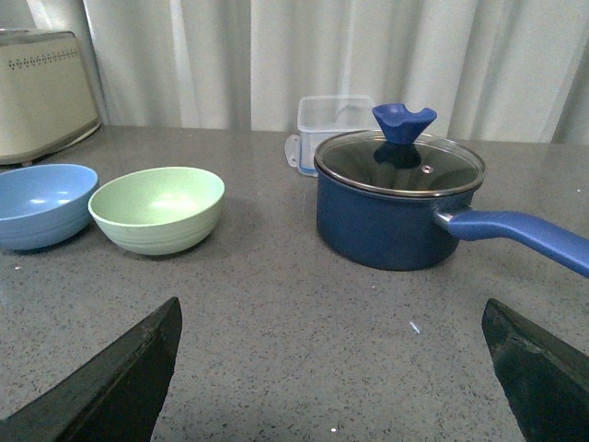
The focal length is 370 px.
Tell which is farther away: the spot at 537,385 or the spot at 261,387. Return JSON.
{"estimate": "spot at 261,387"}
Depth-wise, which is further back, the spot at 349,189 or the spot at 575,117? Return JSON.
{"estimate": "spot at 575,117"}
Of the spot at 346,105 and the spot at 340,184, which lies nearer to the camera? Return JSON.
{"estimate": "spot at 340,184"}
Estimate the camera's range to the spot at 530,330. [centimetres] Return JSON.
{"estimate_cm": 8.4}
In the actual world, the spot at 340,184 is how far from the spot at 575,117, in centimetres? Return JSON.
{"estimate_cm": 64.2}
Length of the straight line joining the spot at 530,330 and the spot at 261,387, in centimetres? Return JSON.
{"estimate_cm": 20.3}
